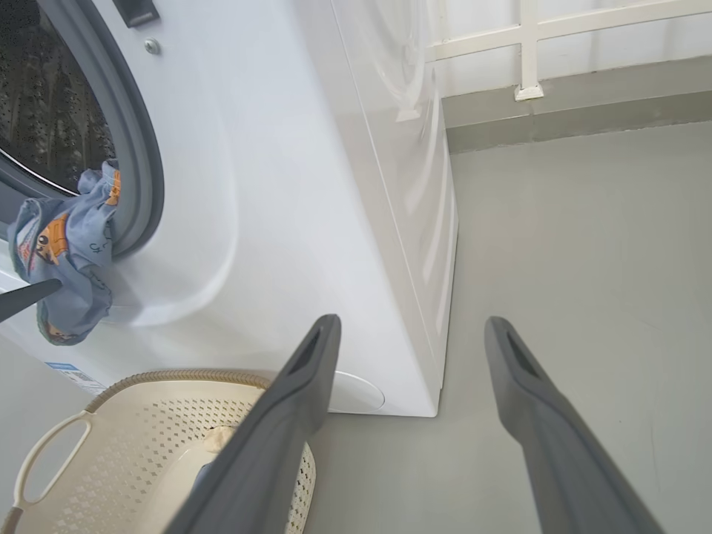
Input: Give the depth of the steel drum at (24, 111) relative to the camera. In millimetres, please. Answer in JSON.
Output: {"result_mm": 512}
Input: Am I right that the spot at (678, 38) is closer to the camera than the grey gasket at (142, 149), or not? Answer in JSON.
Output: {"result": false}
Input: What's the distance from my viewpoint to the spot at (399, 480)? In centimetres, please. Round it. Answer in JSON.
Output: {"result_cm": 41}
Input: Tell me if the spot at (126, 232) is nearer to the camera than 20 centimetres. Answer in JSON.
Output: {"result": false}
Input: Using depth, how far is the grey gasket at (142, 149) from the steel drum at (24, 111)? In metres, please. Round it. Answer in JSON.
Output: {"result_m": 0.39}
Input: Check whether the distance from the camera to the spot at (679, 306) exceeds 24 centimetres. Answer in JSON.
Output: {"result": true}
